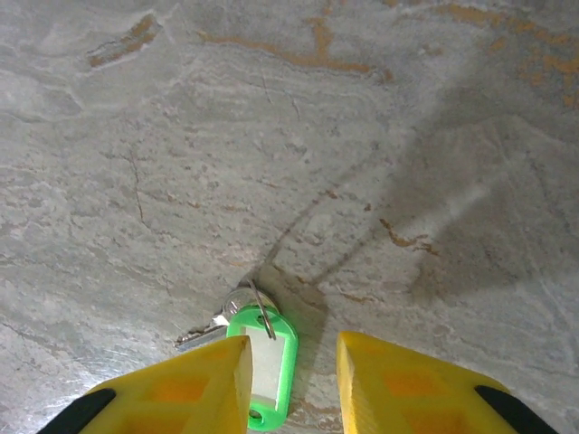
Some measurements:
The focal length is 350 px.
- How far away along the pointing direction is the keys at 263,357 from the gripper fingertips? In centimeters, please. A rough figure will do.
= 1
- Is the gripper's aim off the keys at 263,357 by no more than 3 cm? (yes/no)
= yes
